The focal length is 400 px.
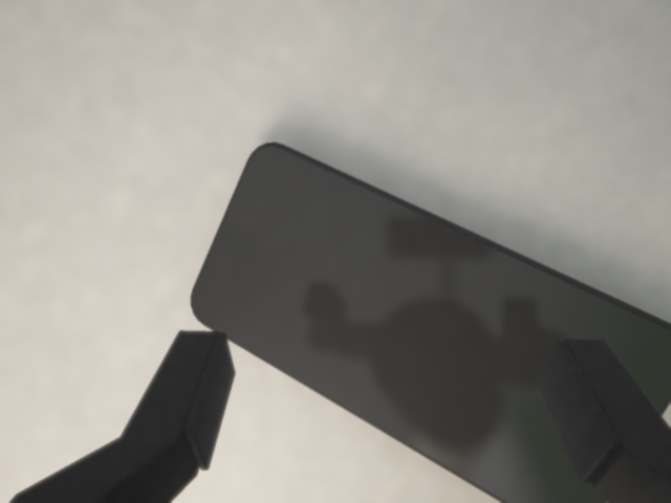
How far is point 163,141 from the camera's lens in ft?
0.531

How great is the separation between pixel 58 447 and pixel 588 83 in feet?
0.836

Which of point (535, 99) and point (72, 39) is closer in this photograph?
point (535, 99)

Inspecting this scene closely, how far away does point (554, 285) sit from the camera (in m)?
0.122

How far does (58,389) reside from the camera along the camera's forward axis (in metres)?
0.179

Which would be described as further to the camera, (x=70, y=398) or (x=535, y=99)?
(x=70, y=398)

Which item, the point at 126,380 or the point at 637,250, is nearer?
the point at 637,250

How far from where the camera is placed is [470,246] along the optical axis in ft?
0.418

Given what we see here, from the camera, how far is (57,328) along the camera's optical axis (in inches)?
7.01

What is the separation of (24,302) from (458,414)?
0.628 feet

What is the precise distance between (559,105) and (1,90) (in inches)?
9.07

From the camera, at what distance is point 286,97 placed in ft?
0.488

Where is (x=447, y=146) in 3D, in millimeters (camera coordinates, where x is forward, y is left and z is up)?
(136, -38, 36)

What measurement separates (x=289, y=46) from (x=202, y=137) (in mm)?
48

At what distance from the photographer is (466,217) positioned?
135mm

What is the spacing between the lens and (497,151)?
13.2 centimetres

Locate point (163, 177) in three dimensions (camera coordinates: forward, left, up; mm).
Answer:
(162, 70, 30)

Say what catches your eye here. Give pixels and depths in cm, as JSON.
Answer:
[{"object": "phone", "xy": [413, 322], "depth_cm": 13.2}]
